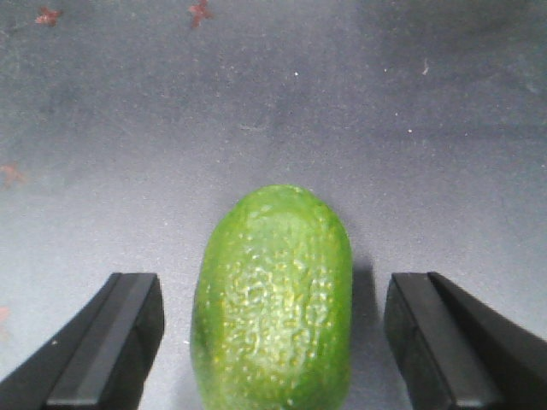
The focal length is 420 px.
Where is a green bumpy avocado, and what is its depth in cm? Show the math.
Position in the image: (272, 312)
Edges: (195, 297), (350, 297)
Apparent span = 350 - 195 = 155 px
Physical span ≈ 4.7 cm
Depth = focal length · physical span / apparent span = 420 · 4.7 / 155 = 12.7 cm
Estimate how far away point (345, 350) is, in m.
0.12
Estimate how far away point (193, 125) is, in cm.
18.0
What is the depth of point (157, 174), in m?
0.17
